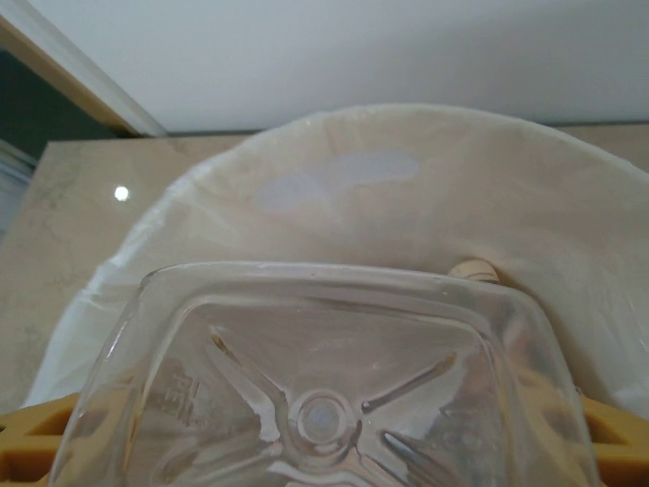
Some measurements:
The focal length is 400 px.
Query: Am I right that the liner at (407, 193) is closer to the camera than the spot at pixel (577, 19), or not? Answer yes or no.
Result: Yes.
